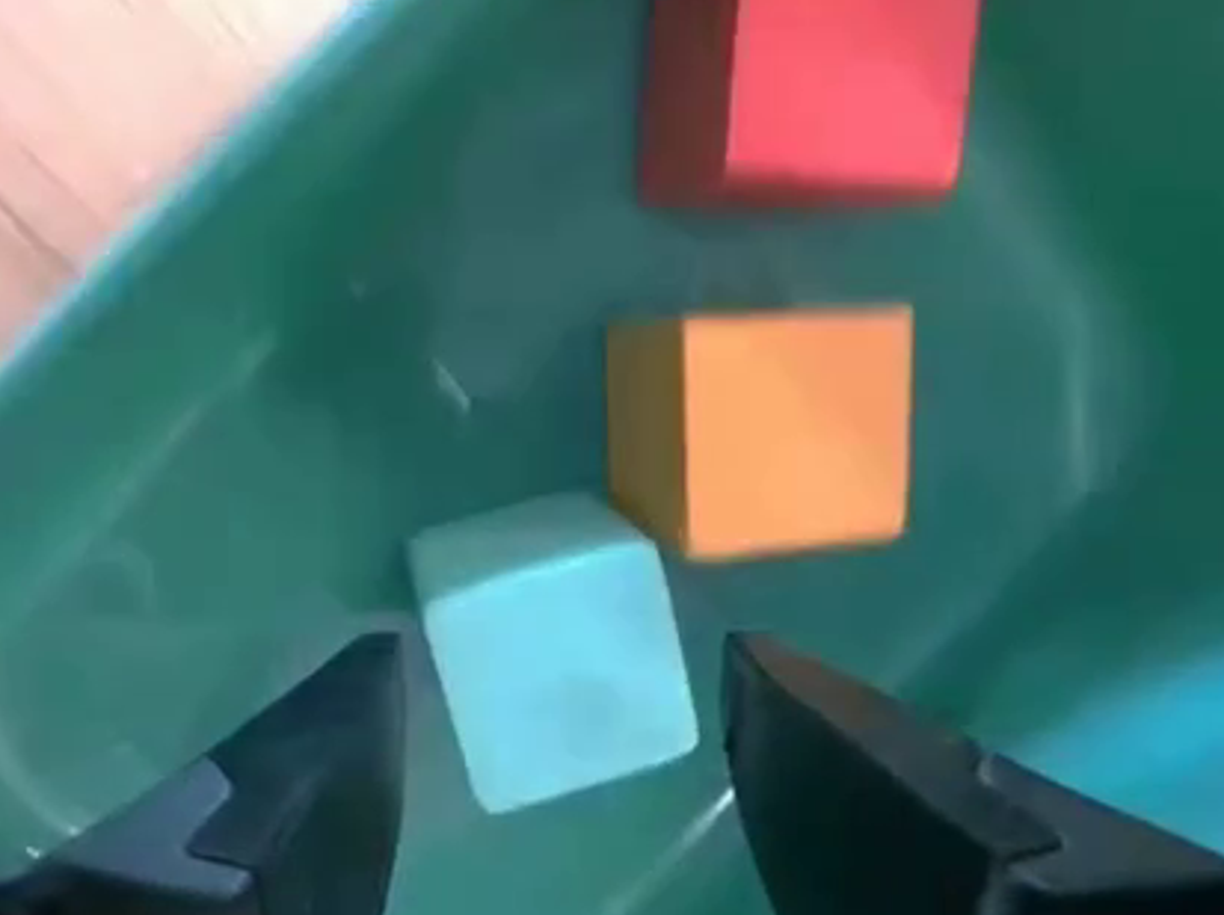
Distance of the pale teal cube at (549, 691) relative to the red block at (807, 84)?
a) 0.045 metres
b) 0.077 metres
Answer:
b)
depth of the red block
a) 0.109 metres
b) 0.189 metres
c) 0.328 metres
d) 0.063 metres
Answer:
a)
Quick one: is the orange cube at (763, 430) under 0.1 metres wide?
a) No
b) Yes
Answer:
b)
